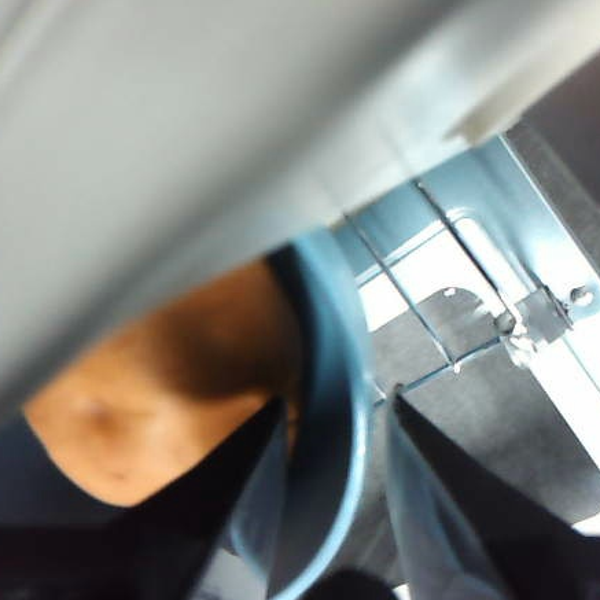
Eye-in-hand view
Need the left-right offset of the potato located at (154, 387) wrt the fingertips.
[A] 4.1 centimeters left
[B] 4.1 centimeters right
A
